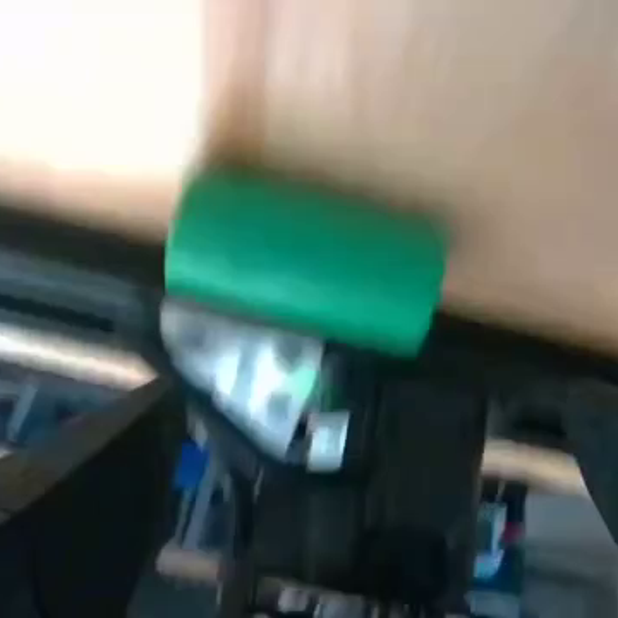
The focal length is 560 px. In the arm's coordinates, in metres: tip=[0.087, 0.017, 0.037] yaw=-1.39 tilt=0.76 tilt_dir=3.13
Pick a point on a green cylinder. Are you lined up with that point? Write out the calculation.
Green cylinder: at (304, 258)
Spot straight below the gripper: (396, 260)
Gap right in the picture ≈ -0.020 m
Gap up in the picture ≈ 0.001 m
Picture right, in the arm's axes = (cos(yaw), sin(yaw)) = (cos(-1.39), sin(-1.39)) = (0.180, -0.984)
Picture up, in the arm's axes = (-sin(yaw), cos(yaw)) = (0.984, 0.180)
Move = gap right × picture right + gap up × picture up = -0.020 × (0.180, -0.984) + 0.001 × (0.984, 0.180) = (-0.003, 0.020) m
Goal = tip + move = (0.087, 0.017) + (-0.003, 0.020) = (0.084, 0.037) m
Distance to move = √((-0.003)² + 0.020²) = 0.02022 m
Lined up (within 0.02 m)? 0.02022 ≥ 0.02, so no
